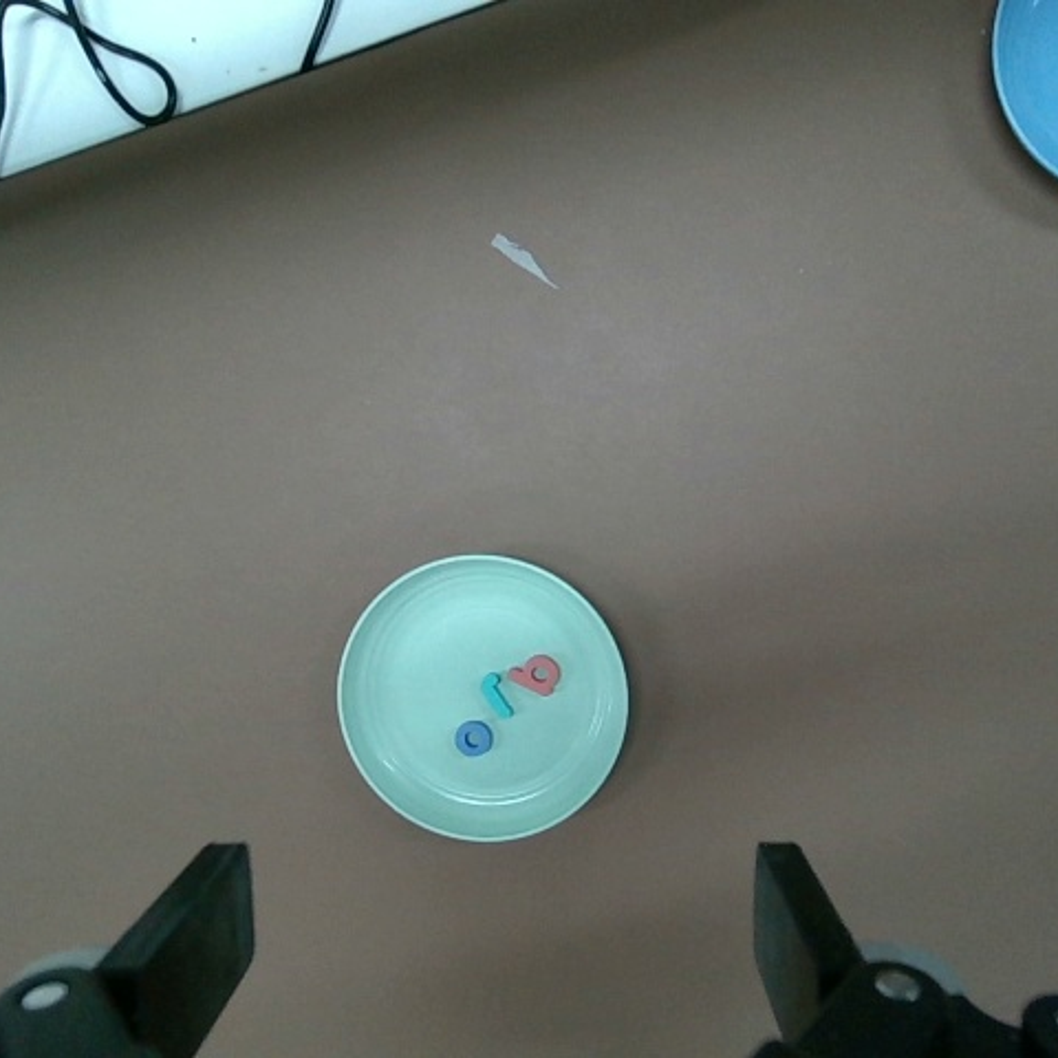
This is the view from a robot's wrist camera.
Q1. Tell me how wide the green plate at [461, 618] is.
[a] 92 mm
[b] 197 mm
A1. b

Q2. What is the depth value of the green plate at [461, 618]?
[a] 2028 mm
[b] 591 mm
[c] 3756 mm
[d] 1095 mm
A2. b

